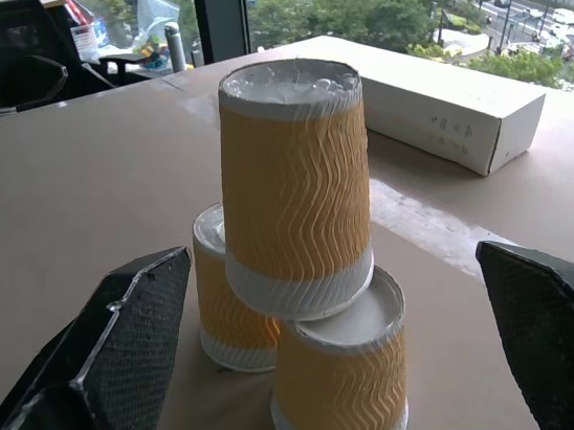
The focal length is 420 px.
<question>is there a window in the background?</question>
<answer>yes, there is</answer>
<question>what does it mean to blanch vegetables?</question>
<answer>boil them briefly, then chill in ice water</answer>
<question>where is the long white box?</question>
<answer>it's on the table, next to the window and behind the cups.</answer>
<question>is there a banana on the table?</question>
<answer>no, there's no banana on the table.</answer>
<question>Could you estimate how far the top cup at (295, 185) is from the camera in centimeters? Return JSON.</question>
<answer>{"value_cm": 14.0}</answer>
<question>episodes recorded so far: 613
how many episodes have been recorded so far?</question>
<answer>613 episodes</answer>
